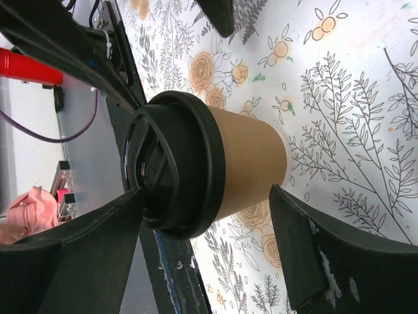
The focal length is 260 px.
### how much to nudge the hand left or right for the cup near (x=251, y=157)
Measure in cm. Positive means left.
-2.7

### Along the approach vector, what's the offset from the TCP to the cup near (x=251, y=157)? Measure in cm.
1.9

